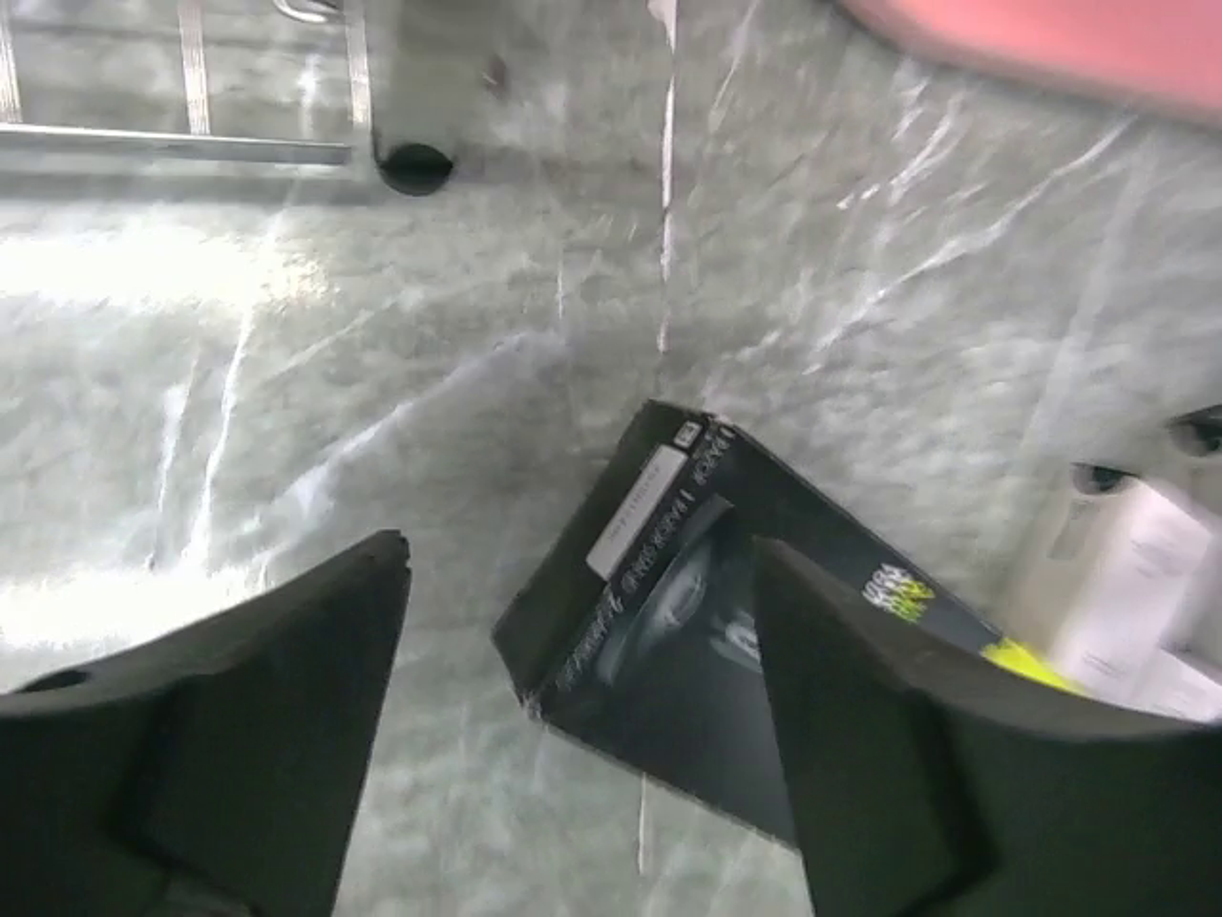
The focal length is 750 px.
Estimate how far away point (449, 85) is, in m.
0.218
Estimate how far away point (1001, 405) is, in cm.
30.2
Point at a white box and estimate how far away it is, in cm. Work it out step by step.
Position in the image: (1110, 564)
Edges: (1061, 673), (1154, 486)
Size in the image = sqrt((1154 - 1061)^2 + (673 - 486)^2) = 209 px
Real size ≈ 8.3 cm
Depth = focal length * real size / size in the image = 750 * 8.3 / 209 = 29.8 cm
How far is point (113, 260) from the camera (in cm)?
19.9
